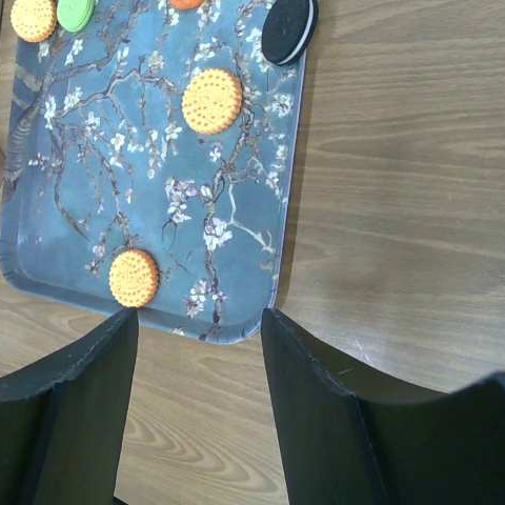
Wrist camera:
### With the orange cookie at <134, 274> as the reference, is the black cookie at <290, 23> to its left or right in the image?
Right.

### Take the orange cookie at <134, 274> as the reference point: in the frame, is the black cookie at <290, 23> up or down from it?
Up.

